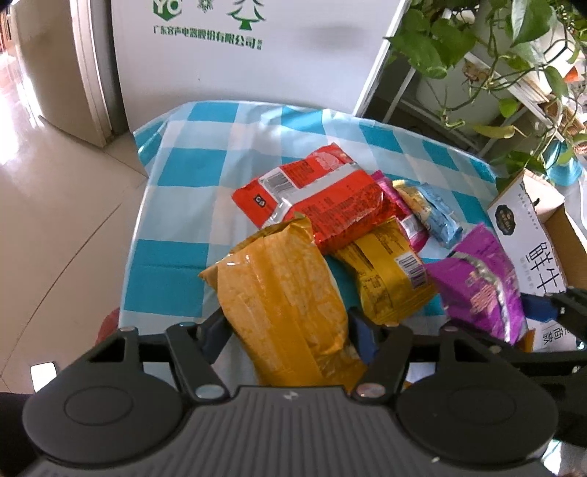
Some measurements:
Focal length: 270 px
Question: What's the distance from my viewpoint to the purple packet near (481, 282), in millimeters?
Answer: Looks like 130 mm.

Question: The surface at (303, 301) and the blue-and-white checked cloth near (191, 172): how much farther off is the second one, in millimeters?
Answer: The blue-and-white checked cloth near (191, 172) is farther by 105 mm.

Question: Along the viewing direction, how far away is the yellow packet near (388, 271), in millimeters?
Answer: Roughly 179 mm from the viewpoint.

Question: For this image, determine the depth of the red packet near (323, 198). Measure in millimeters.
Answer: Looks like 189 mm.

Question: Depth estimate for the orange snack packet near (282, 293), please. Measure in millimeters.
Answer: Close to 122 mm.

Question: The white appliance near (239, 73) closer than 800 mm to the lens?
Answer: yes

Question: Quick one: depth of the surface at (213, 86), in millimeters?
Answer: I'd estimate 384 mm.

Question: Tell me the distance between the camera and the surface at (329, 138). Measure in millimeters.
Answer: The depth is 302 mm.

